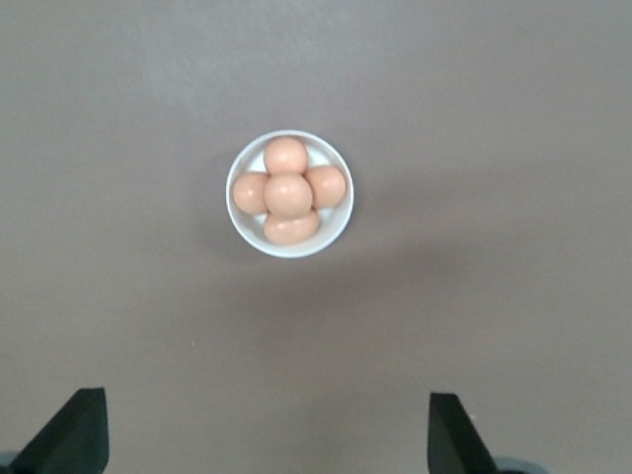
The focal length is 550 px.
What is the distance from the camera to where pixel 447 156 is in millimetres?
550

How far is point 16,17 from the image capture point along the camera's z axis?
51.1 cm

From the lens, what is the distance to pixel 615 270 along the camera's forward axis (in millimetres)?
580

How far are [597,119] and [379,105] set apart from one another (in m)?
0.221

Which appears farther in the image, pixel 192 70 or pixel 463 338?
pixel 463 338

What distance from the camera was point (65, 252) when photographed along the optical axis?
0.564 m

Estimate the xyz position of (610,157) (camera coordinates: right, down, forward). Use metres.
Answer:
(0.300, -0.081, 0.554)

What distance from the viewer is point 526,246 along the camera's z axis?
572mm

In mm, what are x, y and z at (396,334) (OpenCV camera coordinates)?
(86, 103, 592)

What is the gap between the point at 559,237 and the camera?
0.571 meters

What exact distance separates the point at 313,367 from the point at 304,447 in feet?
0.317

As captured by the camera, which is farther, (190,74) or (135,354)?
(135,354)

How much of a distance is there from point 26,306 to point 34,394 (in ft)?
0.329

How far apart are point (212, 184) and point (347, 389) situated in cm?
26.4

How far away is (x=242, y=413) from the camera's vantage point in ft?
1.999

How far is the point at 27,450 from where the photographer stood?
0.120 m

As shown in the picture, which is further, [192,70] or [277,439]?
[277,439]

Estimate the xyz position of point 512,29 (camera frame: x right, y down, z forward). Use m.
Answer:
(0.192, -0.203, 0.524)

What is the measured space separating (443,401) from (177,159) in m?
0.449

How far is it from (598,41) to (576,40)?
2.3cm

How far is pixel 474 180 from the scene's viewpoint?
1.824 ft
